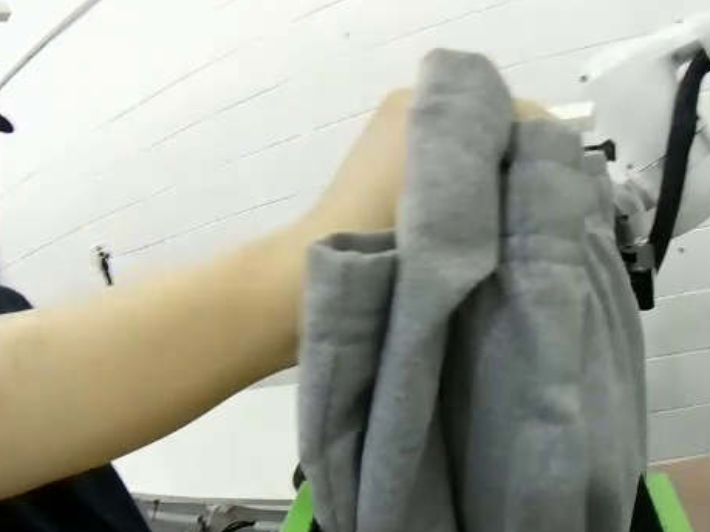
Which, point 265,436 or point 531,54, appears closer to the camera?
point 265,436

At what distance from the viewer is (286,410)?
1408 mm

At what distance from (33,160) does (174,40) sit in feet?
3.410

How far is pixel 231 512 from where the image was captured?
2.568 m

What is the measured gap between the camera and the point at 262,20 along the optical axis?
1824mm

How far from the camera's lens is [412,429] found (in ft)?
0.364

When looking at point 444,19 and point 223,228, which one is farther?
point 223,228

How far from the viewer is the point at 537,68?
1.560 m

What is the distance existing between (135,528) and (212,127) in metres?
1.642

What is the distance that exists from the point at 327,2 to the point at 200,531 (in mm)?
2411

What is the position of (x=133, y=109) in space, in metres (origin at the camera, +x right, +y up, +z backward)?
(-0.904, 0.652, -2.115)

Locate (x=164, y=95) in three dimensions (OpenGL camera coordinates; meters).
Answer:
(-0.745, 0.676, -2.045)

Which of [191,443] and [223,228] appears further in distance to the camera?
[223,228]

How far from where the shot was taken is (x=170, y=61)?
6.553 ft

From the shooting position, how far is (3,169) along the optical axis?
251.7 cm

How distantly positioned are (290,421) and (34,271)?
201.8 cm

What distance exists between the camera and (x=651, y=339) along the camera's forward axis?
152.5 centimetres
